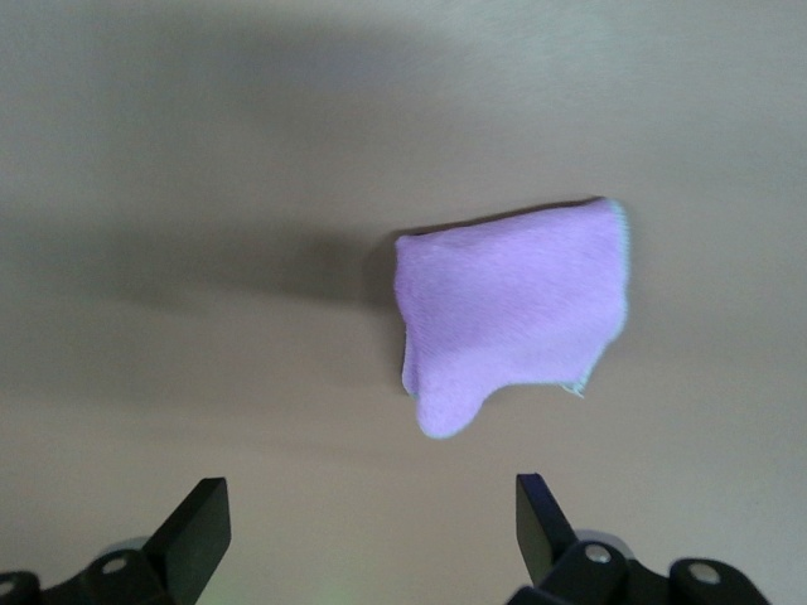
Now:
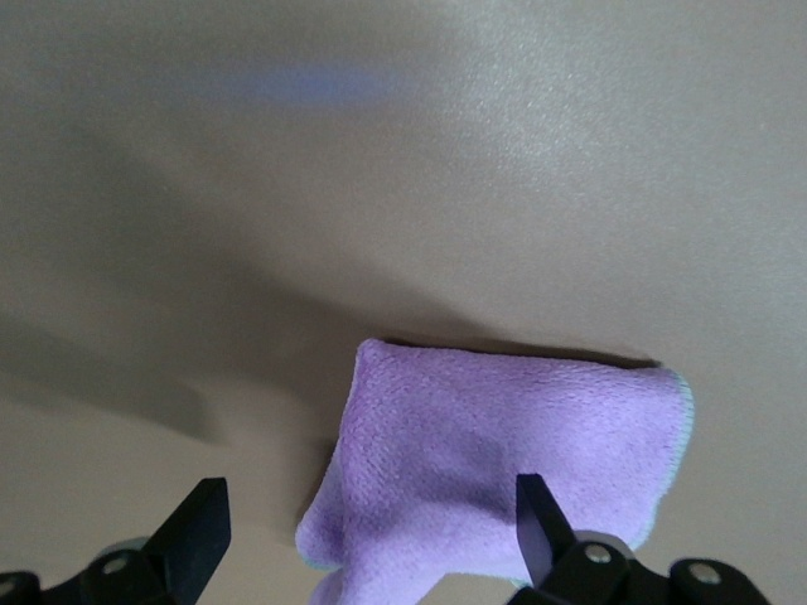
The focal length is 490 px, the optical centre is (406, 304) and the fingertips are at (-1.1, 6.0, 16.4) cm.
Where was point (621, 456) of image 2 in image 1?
[581, 263]
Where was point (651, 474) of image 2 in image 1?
[609, 270]
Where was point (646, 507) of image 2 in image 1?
[614, 293]
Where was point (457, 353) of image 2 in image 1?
[454, 229]
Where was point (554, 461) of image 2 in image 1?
[533, 276]
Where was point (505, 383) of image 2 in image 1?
[487, 236]
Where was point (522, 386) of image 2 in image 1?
[499, 235]
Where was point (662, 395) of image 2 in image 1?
[599, 215]
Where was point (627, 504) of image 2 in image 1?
[599, 294]
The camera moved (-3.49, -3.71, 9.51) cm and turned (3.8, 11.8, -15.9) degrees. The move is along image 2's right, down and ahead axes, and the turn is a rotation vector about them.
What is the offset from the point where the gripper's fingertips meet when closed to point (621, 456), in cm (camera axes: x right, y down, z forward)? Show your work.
Same point in image 1: (581, 263)
Lens distortion: small
Without the rotation = (581, 263) rotated by (-3.8, -11.8, 15.9) degrees = (475, 330)
Shift in x = 475 - 621 = -146 px
Pixels from centre = 475 - 406 = 69 px
Depth = (focal length × move right - pixels from centre × move ahead) / shift = (490 × (-3.49) - 69 × 9.51) / (-146) = (-1710.1 - 656.19) / (-146) = -2366.29 / (-146) = 16.2 cm
Right of the camera = (x - centre x) × depth / focal length = (621 - 406) × 16.2 / 490 = 7.1 cm
Down from the camera = (y - centre y) × depth / focal length = (456 - 304) × 16.2 / 490 = 5.0 cm
From the fingertips = (right, down, depth) - fingertips = (7.1, 5.0, 16.2) - (-1.1, 6.0, 16.4) = (8.2, -1.0, -0.2) cm
Between the fingers? no
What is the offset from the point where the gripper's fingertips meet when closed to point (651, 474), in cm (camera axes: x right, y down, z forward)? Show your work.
Same point in image 1: (609, 270)
Lens distortion: small
Without the rotation = (609, 270) rotated by (-3.8, -11.8, 15.9) degrees = (497, 343)
Shift in x = 497 - 651 = -154 px
Pixels from centre = 497 - 406 = 91 px
Depth = (focal length × move right - pixels from centre × move ahead) / shift = (490 × (-3.49) - 91 × 9.51) / (-154) = (-1710.1 - 865.41) / (-154) = -2575.51 / (-154) = 16.7 cm
Right of the camera = (x - centre x) × depth / focal length = (651 - 406) × 16.7 / 490 = 8.3 cm
Down from the camera = (y - centre y) × depth / focal length = (474 - 304) × 16.7 / 490 = 5.8 cm
From the fingertips = (right, down, depth) - fingertips = (8.3, 5.8, 16.7) - (-1.1, 6.0, 16.4) = (9.4, -0.2, 0.3) cm
Between the fingers? no
